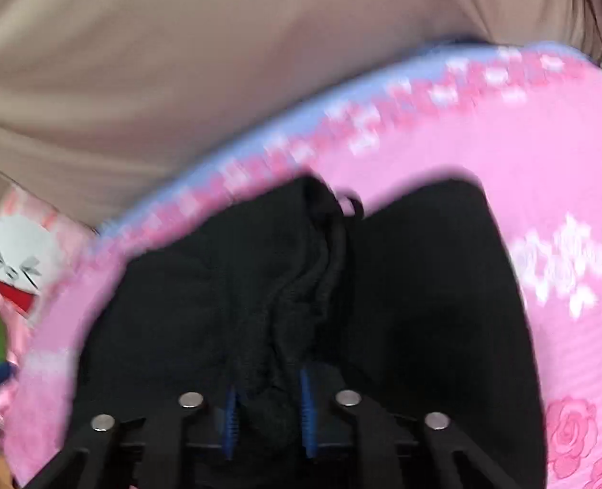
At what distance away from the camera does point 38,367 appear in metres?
0.359

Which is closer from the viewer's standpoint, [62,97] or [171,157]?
[62,97]

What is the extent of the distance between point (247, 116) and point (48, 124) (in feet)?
1.271

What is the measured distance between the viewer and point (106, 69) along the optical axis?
1.009 feet

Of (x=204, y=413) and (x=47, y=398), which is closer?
(x=204, y=413)

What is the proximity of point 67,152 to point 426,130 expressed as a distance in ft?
2.045

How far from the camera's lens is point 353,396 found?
0.255 ft

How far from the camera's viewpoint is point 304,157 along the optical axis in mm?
327

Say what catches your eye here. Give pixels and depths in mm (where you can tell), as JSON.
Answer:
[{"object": "pants", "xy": [439, 291]}, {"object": "cover", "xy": [583, 172]}, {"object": "white rabbit-face cushion", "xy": [18, 253], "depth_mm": 534}]

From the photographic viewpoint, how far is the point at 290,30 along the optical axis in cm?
31.0

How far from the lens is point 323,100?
408 millimetres

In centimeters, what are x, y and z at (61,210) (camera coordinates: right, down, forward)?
(-65.5, -11.2, 62.0)

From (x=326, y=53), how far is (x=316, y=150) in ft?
0.545

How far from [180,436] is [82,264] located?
30.14 inches

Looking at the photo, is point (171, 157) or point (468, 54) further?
point (171, 157)

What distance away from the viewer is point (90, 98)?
0.343 m

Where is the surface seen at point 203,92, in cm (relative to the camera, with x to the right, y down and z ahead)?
(-13.5, -22.5, 37.3)

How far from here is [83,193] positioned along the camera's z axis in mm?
561
